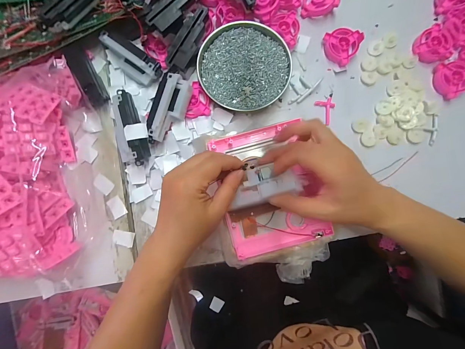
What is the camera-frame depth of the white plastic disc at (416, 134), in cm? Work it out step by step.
Edge pixels: (405, 135), (426, 135)
Physical size across the line of sight ≈ 3.0 cm
Apparent size = 426 - 405 = 21 px
Focal length ≈ 230 px
Depth = focal length · physical size / apparent size = 230 · 3.0 / 21 = 32.9 cm
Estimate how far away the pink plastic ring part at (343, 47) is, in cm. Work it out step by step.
Edge pixels: (358, 30), (335, 64)
Physical size across the line of sight ≈ 6.3 cm
Apparent size = √((358 - 335)² + (64 - 30)²) = 41 px
Depth = focal length · physical size / apparent size = 230 · 6.3 / 41 = 35.3 cm
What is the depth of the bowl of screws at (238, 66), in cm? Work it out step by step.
Edge pixels: (196, 66), (292, 66)
Physical size across the line of sight ≈ 14.5 cm
Apparent size = 292 - 196 = 96 px
Depth = focal length · physical size / apparent size = 230 · 14.5 / 96 = 34.7 cm
